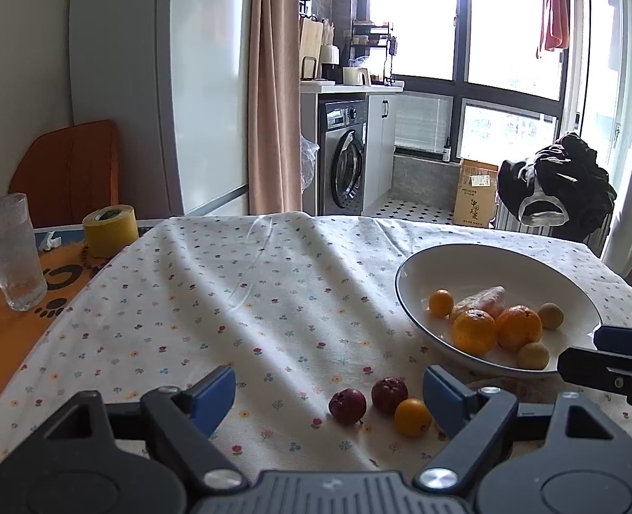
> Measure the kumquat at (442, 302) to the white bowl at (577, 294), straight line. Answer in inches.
About 6.1 inches.
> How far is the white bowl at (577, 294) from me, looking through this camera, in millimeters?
308 millimeters, roughly.
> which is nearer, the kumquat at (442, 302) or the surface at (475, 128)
The kumquat at (442, 302), by the look of it.
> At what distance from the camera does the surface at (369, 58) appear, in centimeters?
Estimated at 255.7 centimeters.
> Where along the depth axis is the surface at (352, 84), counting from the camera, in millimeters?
I'd say 1883 millimeters.
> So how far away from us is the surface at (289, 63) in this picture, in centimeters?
It's roughly 117.3 centimeters from the lens.
